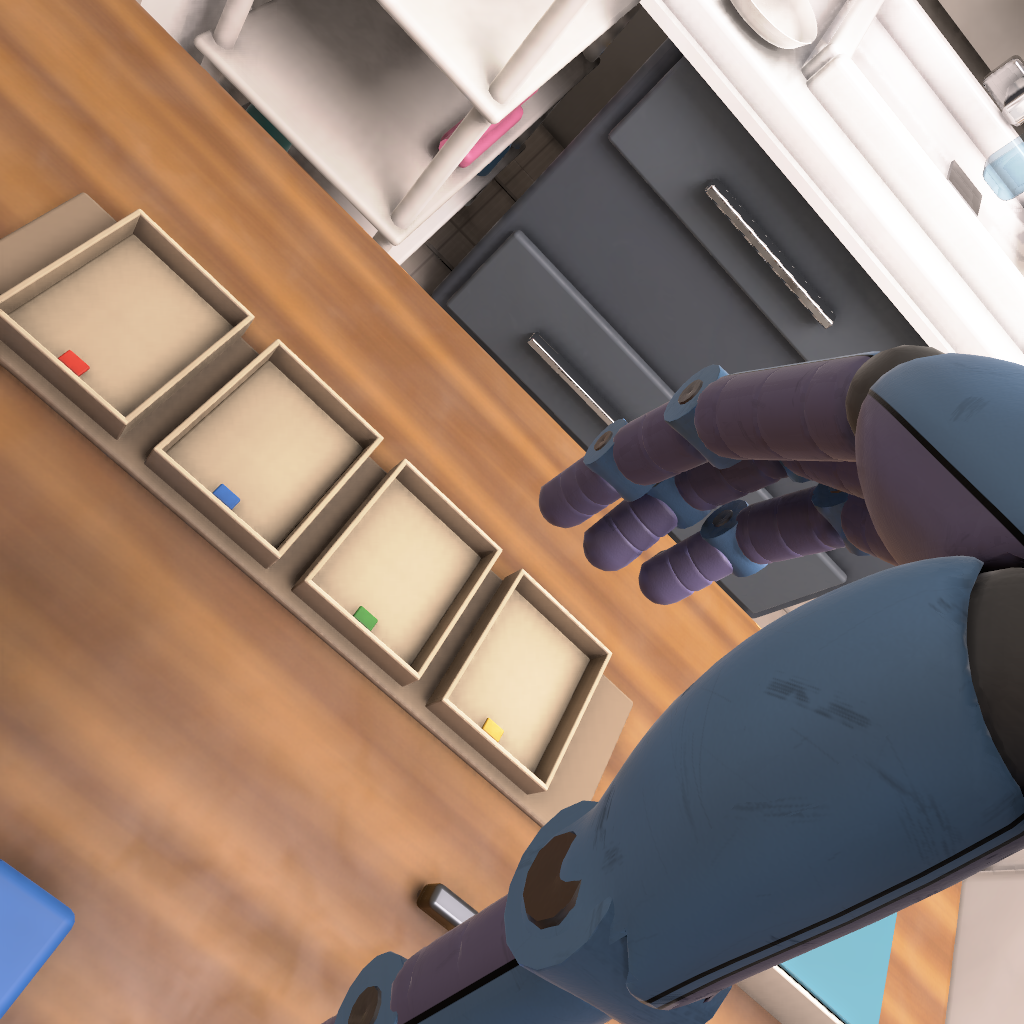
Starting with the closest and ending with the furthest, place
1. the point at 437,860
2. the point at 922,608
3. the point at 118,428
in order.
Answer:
the point at 922,608 → the point at 118,428 → the point at 437,860

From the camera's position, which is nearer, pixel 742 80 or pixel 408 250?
pixel 742 80

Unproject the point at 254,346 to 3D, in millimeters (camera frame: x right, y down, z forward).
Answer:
(-138, -89, 473)

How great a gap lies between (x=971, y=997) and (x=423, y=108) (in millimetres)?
1850

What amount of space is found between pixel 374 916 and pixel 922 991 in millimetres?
412

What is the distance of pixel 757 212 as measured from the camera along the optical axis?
1195 mm

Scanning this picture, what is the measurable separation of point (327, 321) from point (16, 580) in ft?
0.72

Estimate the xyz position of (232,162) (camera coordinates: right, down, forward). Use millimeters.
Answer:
(-161, -201, 508)

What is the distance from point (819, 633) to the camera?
8.6 centimetres

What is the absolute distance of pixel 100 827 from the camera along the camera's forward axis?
0.35 metres

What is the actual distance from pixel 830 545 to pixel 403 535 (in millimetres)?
307

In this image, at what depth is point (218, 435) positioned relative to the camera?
1.425 feet

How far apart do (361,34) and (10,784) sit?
1108mm

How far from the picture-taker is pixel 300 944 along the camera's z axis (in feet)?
1.25

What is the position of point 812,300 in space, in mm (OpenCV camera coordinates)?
(413, -291, 1214)

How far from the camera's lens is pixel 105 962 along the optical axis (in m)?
0.34

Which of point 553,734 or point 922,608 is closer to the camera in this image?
point 922,608

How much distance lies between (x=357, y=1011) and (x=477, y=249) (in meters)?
1.44

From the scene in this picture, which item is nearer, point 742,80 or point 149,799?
point 149,799

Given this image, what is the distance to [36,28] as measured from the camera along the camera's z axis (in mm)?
465

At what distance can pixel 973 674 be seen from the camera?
0.257 feet

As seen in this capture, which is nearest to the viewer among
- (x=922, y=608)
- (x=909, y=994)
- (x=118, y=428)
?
(x=922, y=608)

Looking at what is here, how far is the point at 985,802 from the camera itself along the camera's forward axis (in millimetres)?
77
